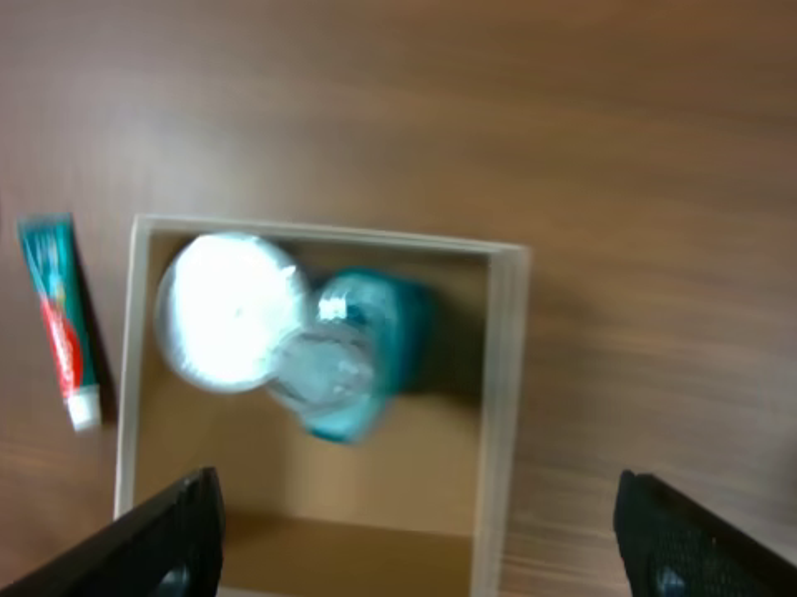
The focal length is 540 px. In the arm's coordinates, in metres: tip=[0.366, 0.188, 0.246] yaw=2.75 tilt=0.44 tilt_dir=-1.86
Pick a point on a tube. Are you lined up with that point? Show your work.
Tube: at (45, 232)
Spot straight below the gripper: (454, 352)
Gap right in the image ≈ -0.286 m
Gap up in the image ≈ 0.080 m
Image right, in the arm's axes = (cos(yaw), sin(yaw)) = (cos(2.75), sin(2.75)) = (-0.924, 0.382)
Image up, in the arm's axes = (-sin(yaw), cos(yaw)) = (-0.382, -0.924)
Move = gap right · image right + gap up · image up = -0.286 · (-0.924, 0.382) + 0.080 · (-0.382, -0.924) = (0.234, -0.183) m
New position = tip + move = (0.366, 0.188) + (0.234, -0.183) = (0.600, 0.005) m
Distance to move = √(0.234² + (-0.183)²) = 0.297 m
Lined up (within 0.02 m)? 0.297 ≥ 0.02, so no
